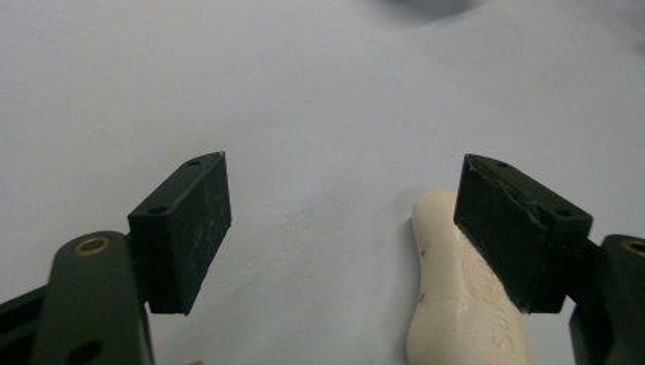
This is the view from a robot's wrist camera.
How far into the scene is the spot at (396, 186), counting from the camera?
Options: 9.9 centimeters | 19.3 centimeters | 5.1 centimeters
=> 19.3 centimeters
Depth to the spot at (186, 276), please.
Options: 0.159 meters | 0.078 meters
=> 0.078 meters
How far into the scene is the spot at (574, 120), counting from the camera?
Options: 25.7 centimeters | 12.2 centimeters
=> 25.7 centimeters
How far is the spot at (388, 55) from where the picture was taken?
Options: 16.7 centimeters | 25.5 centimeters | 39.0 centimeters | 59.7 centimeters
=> 25.5 centimeters
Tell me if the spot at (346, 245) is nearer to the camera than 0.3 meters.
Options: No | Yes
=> Yes
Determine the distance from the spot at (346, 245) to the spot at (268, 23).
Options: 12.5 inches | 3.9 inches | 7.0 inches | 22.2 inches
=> 7.0 inches
